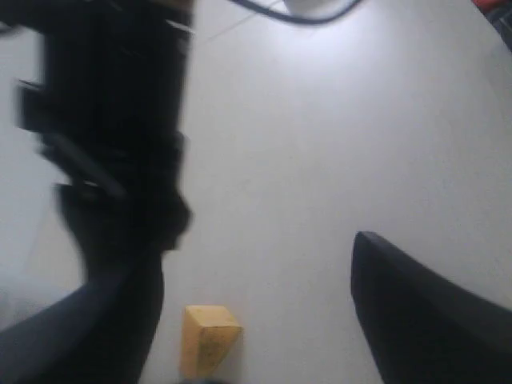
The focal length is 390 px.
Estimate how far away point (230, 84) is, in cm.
63.2
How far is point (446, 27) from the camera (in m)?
0.463
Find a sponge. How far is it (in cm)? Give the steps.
Position in the image: (206, 339)
Opposite edges: (181, 341), (235, 344)
Apparent size = √((235 - 181)² + (344 - 341)²) = 54 px
Physical size ≈ 4.9 cm
Distance from the camera = focal length × physical size / apparent size = 390 × 4.9 / 54 = 35.4 cm
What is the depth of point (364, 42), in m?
0.524
